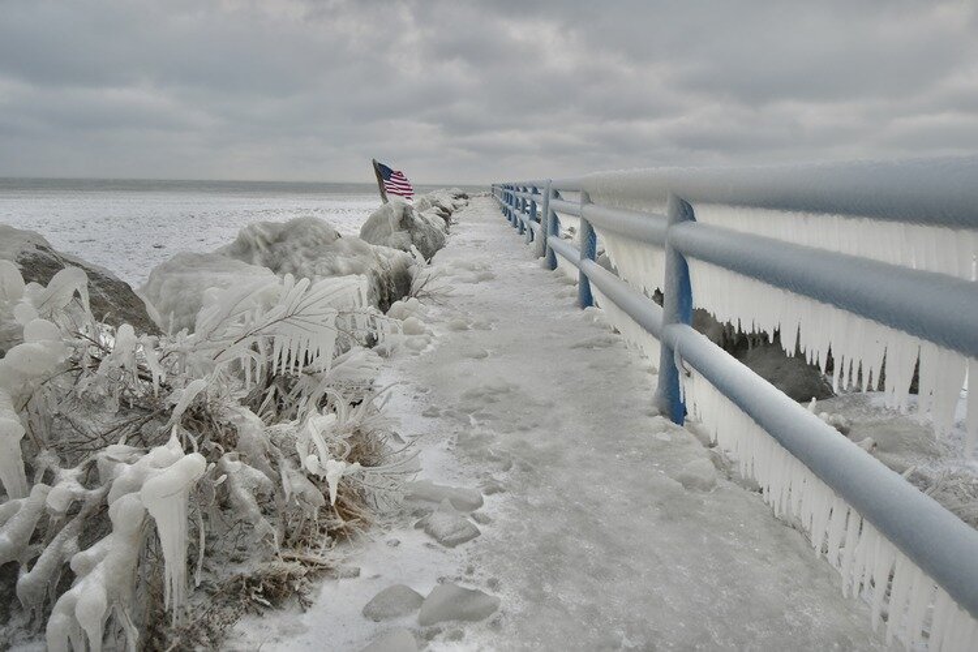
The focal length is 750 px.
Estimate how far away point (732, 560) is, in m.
2.66
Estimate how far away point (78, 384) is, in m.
2.52
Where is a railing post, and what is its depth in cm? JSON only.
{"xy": [673, 313], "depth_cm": 362.7}
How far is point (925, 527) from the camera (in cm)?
204.0
